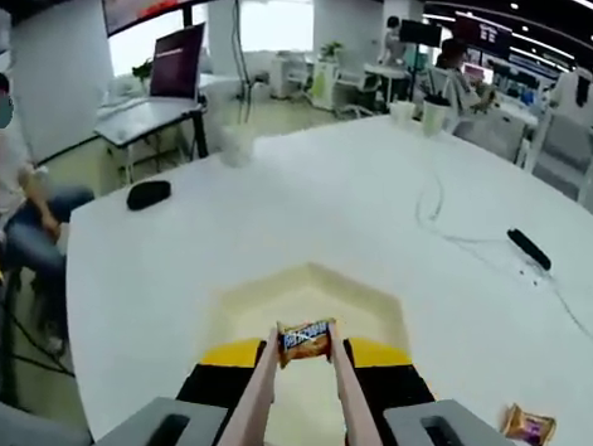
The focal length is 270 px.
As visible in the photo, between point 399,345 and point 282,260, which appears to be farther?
point 282,260

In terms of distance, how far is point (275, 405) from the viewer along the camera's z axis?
0.206 meters

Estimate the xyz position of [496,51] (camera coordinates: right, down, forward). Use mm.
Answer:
(1876, -1617, 1577)

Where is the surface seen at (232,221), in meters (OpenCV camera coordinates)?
(-0.106, -0.003, 0.431)

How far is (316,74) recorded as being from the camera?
3492 millimetres

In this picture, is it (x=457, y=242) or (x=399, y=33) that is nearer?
(x=457, y=242)

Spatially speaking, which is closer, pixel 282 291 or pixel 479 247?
pixel 282 291

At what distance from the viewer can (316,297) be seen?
0.305 m

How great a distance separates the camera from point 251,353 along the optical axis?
0.285 ft

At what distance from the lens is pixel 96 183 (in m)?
2.257

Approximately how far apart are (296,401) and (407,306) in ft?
0.572

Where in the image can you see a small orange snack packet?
(305,340)

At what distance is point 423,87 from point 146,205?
4122 millimetres

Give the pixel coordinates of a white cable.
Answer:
(465, 241)

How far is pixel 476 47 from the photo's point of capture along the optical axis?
1.673 m

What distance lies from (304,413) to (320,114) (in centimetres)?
382.9

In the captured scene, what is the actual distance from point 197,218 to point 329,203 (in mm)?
232

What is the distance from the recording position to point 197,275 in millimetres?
337

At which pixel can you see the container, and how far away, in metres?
(276, 294), 0.304 metres

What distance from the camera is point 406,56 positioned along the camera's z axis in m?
3.197
